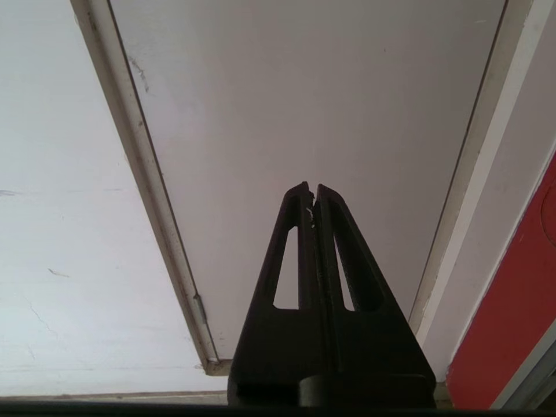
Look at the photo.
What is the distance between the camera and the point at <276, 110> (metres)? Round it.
0.55 metres

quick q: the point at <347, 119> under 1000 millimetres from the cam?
yes

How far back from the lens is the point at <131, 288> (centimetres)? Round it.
78 centimetres

